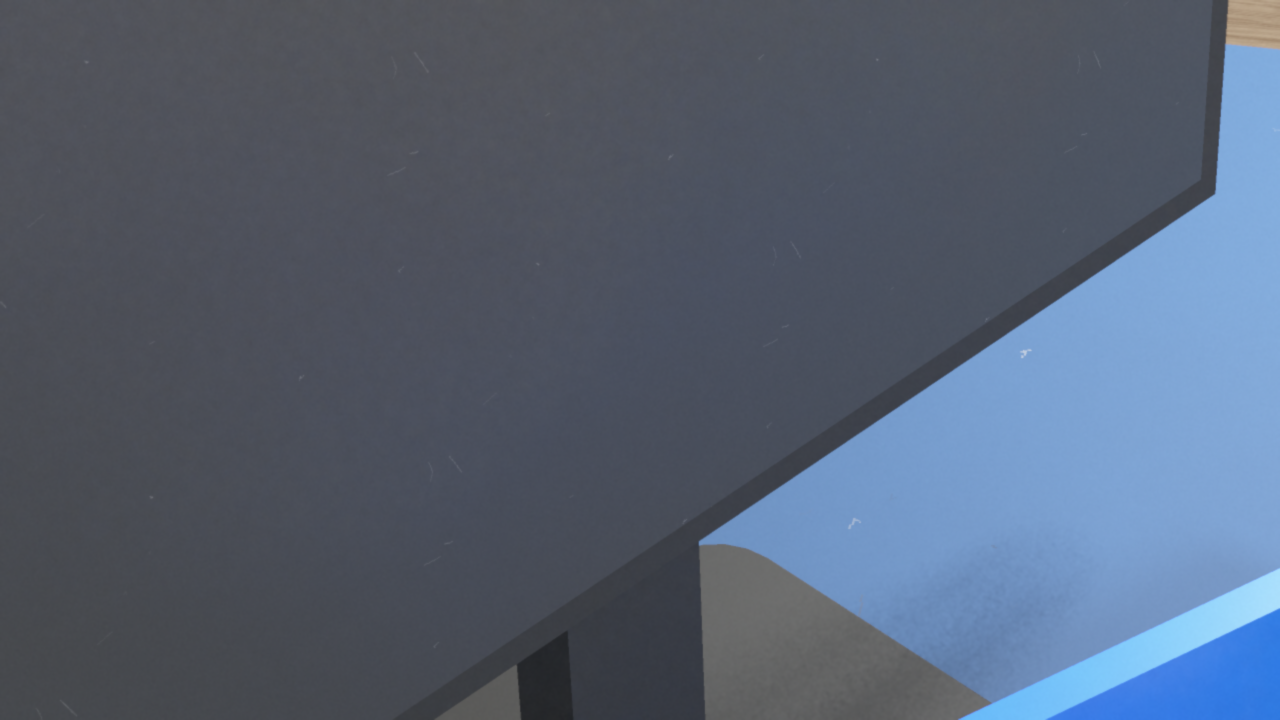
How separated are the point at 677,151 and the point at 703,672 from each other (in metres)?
0.213

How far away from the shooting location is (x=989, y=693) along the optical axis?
51.11 inches

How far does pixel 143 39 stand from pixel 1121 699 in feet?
1.200

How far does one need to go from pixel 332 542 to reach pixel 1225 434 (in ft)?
1.441

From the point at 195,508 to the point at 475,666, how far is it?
0.477 ft

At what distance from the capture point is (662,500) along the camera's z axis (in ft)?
3.832

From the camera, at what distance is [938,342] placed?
1.237 metres

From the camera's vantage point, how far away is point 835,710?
1.280 meters

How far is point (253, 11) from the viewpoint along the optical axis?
0.954 meters

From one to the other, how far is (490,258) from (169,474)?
11.1cm

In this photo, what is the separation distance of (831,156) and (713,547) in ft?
0.756

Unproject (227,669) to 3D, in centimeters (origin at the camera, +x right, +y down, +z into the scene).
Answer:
(-11.0, 8.3, 105.8)

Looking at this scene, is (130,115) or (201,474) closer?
(130,115)

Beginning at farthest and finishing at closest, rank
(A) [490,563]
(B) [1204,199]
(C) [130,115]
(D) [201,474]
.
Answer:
(B) [1204,199]
(A) [490,563]
(D) [201,474]
(C) [130,115]

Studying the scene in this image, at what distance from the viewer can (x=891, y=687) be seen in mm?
1288

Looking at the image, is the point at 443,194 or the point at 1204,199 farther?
the point at 1204,199

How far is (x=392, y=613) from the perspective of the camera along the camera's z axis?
1.099 m

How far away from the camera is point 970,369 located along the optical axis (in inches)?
56.29

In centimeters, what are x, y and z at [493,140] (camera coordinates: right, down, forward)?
(-3.8, -5.8, 104.0)

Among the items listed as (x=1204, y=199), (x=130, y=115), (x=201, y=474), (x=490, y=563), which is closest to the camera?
(x=130, y=115)

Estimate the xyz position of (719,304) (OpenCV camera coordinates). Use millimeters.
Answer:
(23, -16, 1145)

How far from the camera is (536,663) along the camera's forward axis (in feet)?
3.951

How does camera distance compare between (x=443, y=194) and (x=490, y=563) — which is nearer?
(x=443, y=194)
